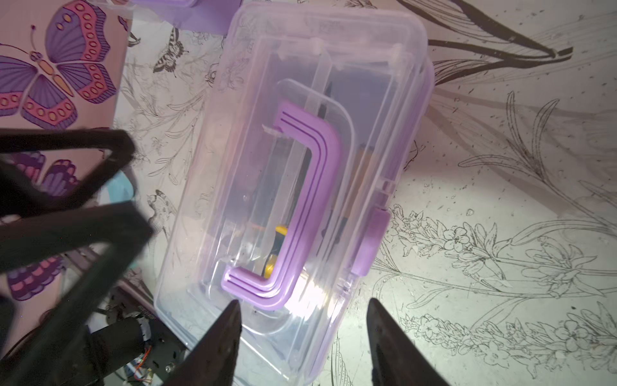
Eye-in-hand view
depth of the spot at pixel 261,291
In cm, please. 15.0 centimeters
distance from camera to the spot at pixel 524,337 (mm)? 186 millimeters
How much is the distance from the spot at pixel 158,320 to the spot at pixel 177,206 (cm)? 17.3 centimeters
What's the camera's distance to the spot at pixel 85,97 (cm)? 47.0 centimeters
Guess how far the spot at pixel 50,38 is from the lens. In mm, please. 406 millimeters
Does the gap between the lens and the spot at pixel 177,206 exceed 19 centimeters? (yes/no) yes
